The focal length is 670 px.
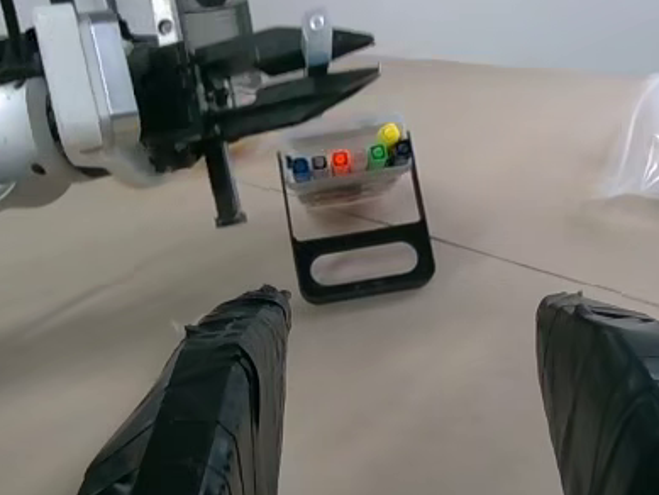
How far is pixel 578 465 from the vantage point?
8.3 cm

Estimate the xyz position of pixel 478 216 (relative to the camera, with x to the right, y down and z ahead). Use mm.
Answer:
(99, -21, 440)

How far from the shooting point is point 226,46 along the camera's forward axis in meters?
0.297

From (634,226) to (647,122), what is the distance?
0.279 ft

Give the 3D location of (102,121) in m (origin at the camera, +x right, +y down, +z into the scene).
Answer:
(-0.090, -0.050, 0.268)

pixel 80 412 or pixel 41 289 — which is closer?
pixel 80 412

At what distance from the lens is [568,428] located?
8.7 cm

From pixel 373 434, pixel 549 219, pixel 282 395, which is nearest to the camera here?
pixel 282 395

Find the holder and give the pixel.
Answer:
(354, 199)

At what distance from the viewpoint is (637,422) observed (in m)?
0.066

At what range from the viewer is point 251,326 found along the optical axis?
0.278 feet

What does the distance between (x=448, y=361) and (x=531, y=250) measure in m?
0.114

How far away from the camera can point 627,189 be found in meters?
0.414

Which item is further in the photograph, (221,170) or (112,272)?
(112,272)

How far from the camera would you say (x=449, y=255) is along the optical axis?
0.401 m

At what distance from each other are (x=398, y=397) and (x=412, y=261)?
0.335ft

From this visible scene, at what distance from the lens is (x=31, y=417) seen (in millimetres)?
321
